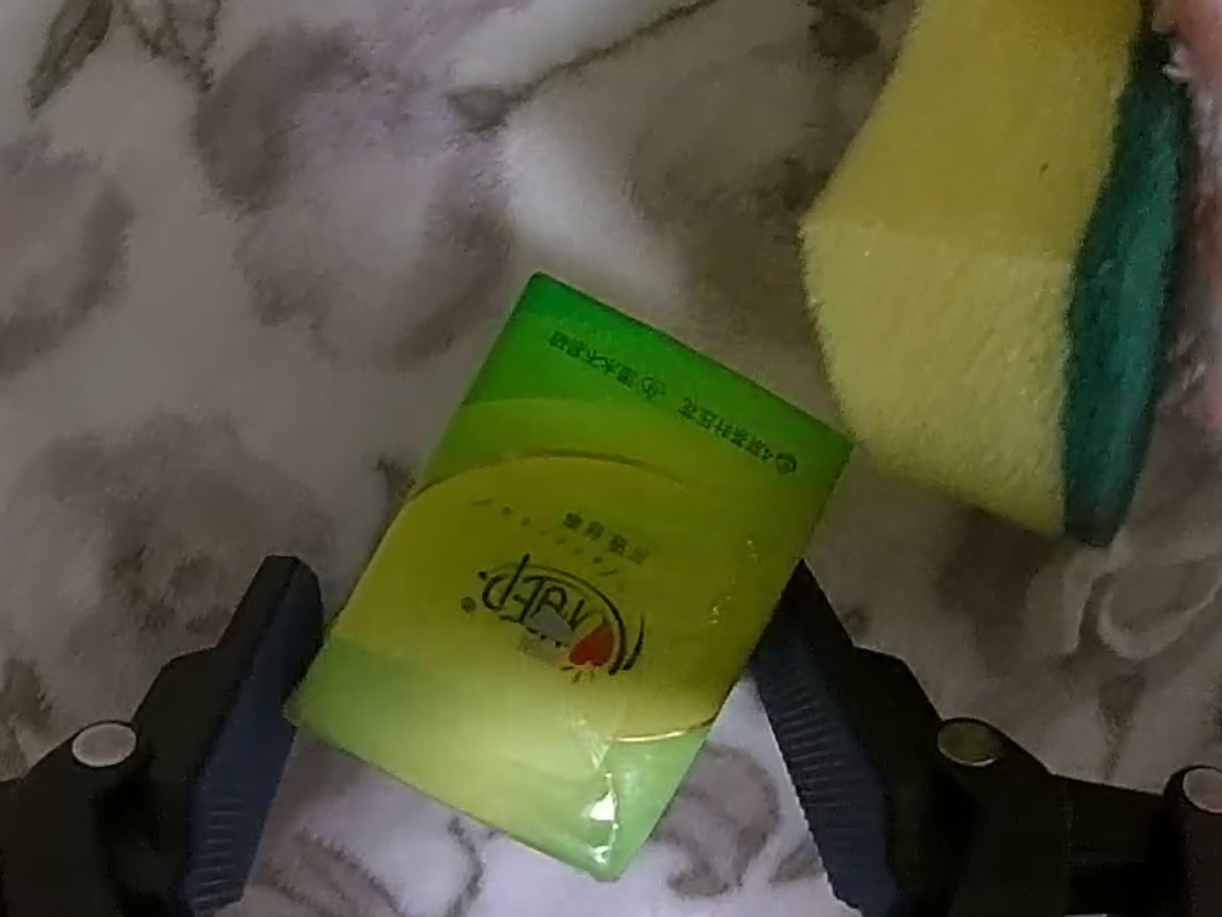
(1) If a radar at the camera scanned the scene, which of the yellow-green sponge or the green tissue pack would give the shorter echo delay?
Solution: The yellow-green sponge.
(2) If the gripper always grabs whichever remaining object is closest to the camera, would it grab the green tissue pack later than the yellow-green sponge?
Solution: Yes.
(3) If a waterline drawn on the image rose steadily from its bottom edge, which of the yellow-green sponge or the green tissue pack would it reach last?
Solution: The yellow-green sponge.
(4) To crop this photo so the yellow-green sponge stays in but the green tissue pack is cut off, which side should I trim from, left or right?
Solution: Left.
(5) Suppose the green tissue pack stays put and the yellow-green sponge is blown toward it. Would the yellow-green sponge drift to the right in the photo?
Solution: No.
